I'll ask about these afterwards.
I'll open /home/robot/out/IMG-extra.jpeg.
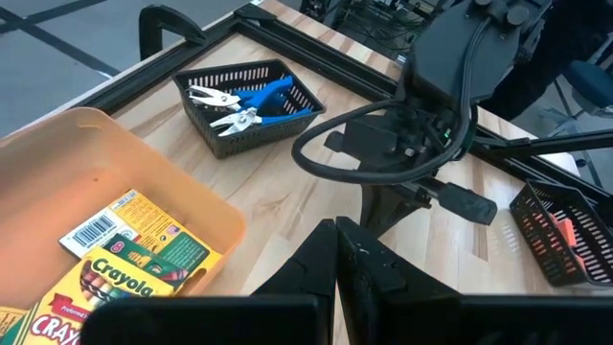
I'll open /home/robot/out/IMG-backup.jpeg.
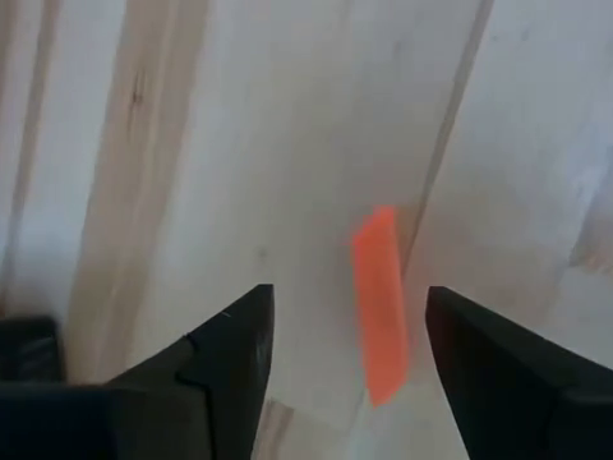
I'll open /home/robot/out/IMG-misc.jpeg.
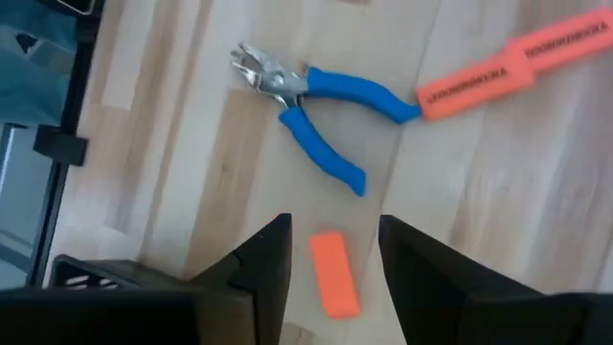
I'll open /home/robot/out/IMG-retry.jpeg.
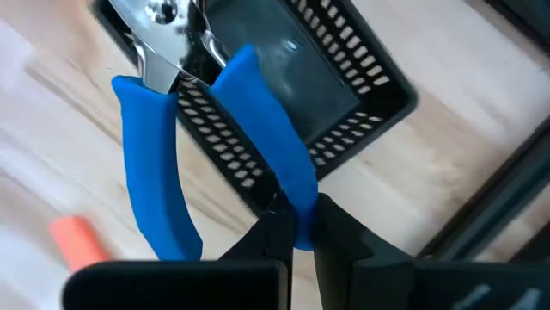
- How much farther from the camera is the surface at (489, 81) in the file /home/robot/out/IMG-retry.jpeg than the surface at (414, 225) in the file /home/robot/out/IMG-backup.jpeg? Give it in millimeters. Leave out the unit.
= 69
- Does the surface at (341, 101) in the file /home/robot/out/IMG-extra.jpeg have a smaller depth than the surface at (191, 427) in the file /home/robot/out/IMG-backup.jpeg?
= Nope
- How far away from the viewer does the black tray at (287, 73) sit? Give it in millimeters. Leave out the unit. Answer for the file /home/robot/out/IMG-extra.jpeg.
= 436
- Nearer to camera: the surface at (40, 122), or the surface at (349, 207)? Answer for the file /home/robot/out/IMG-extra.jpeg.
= surface at (40, 122)
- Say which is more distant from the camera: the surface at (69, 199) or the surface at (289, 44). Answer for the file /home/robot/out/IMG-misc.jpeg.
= surface at (69, 199)
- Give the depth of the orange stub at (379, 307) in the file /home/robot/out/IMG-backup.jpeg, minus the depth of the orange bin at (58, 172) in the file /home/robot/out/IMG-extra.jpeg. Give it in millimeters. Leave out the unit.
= -153
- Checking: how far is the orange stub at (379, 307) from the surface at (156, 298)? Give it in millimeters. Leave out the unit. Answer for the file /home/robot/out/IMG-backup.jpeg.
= 89
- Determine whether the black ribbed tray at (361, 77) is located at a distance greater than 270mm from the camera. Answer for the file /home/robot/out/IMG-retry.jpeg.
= Nope
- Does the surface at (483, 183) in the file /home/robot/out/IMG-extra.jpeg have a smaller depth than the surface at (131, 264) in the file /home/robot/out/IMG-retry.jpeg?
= Nope
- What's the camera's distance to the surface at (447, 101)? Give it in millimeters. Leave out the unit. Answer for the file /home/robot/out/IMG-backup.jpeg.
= 126
